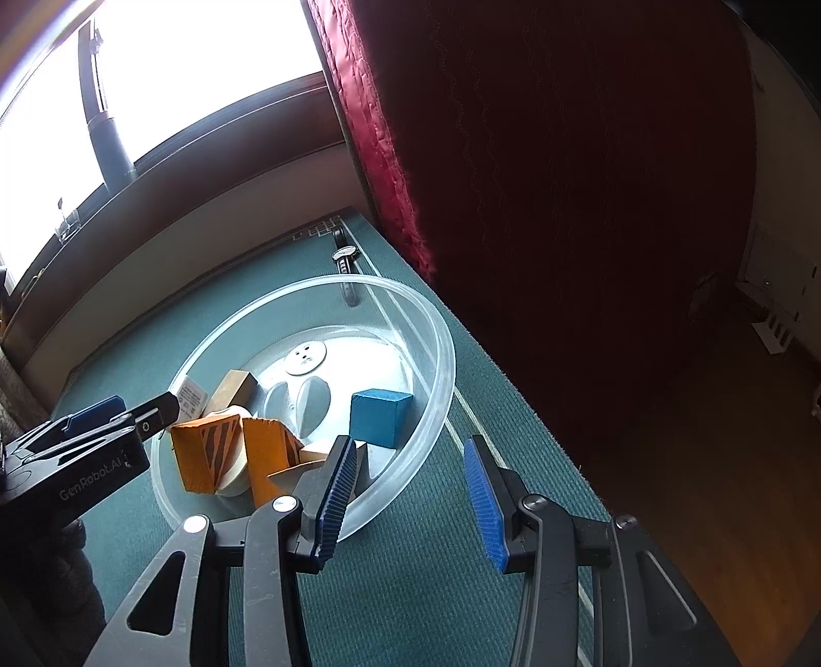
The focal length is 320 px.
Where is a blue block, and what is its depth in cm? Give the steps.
Position in the image: (377, 411)
Opposite edges: (351, 410), (404, 422)
Span in the image = √((404 - 351)² + (422 - 410)²) = 54 px
Actual span ≈ 3.2 cm
Distance = focal length · actual span / span in the image = 320 · 3.2 / 54 = 19.0 cm
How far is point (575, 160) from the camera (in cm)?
27.8
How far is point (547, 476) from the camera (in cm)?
14.5
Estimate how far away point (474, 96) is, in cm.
21.7
